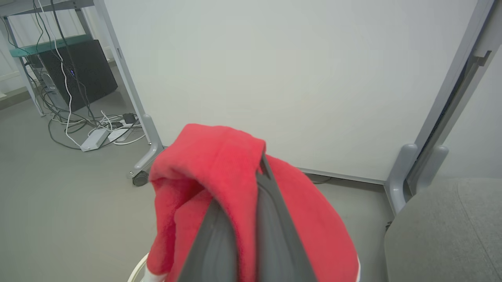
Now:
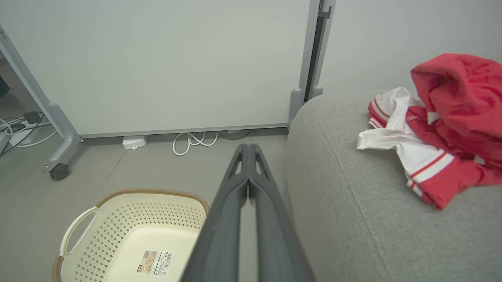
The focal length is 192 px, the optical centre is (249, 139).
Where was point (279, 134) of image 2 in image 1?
[367, 189]
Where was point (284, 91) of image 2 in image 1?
[392, 144]
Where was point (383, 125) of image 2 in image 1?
out of view
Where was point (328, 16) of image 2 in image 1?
[481, 63]
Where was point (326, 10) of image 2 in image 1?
[481, 55]
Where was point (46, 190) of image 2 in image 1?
[125, 194]
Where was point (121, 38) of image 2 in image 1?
[219, 67]
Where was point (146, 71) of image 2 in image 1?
[236, 101]
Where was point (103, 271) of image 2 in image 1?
out of view
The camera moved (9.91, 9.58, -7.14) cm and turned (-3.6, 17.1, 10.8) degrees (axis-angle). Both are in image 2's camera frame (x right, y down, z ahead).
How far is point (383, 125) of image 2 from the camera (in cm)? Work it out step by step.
In image 1: out of view, so can't triangulate
Estimated depth: about 31.0 cm
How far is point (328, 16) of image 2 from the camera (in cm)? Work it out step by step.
In image 1: (481, 63)
Lens distortion: too large to triangulate
Estimated depth: about 57.2 cm
